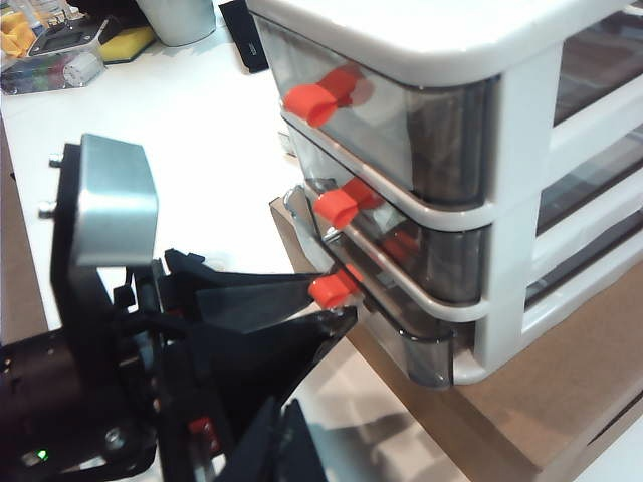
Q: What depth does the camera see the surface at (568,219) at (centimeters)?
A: 18.5 centimeters
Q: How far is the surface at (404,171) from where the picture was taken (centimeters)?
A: 15.6 centimeters
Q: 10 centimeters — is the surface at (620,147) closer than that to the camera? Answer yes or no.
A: No
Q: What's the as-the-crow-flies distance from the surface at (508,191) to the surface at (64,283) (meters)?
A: 0.142 meters
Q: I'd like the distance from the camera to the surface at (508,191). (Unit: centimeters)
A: 14.3 centimeters
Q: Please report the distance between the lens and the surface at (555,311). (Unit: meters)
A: 0.215 meters
